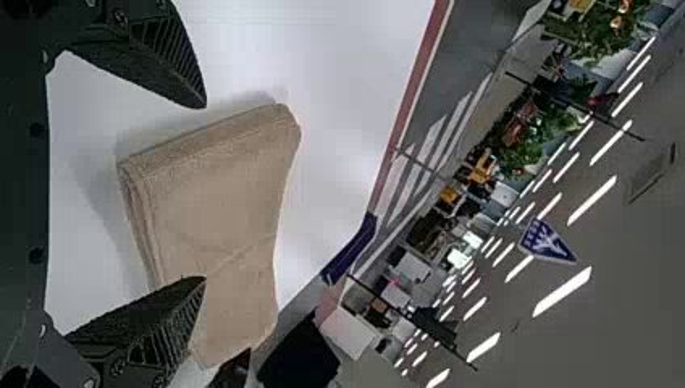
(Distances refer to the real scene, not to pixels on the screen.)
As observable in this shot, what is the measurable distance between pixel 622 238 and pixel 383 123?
16.865 feet

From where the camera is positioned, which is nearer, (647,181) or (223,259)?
(223,259)

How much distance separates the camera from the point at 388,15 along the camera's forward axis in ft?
1.460

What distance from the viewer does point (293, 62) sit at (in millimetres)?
348

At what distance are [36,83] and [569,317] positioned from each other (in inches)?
213.98

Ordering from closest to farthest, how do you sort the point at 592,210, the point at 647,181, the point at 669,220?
the point at 669,220 < the point at 647,181 < the point at 592,210

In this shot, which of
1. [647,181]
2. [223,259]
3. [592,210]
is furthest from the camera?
[592,210]

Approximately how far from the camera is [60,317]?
0.960 ft

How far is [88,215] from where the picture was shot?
0.259 m

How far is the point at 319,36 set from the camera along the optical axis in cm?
35.6

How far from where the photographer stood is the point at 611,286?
3.931 meters

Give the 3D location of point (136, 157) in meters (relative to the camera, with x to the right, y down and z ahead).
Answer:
(-0.153, -0.026, 0.258)

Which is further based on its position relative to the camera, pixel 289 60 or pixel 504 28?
pixel 504 28

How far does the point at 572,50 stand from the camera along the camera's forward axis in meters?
7.484

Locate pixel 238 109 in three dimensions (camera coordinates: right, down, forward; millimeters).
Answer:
(-97, -78, 326)

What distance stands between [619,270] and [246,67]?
501.3cm

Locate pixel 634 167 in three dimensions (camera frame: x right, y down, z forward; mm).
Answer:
(4583, -396, 5445)

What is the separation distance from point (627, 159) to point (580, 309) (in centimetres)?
331.5

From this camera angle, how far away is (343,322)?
617.5cm

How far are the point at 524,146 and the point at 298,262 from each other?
10.858m

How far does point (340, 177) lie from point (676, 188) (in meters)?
5.073

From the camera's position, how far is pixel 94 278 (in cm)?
29.8
